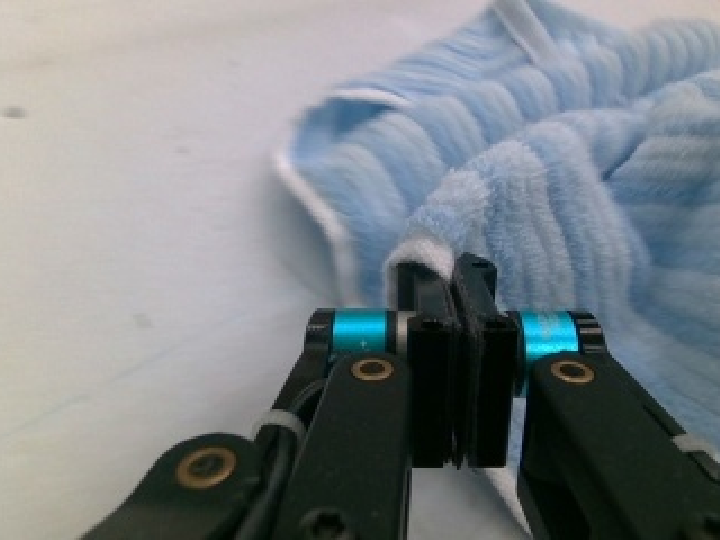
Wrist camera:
Please compare the surface at 37,262 and the surface at 430,475 and say which is nearer to the camera.

surface at 430,475

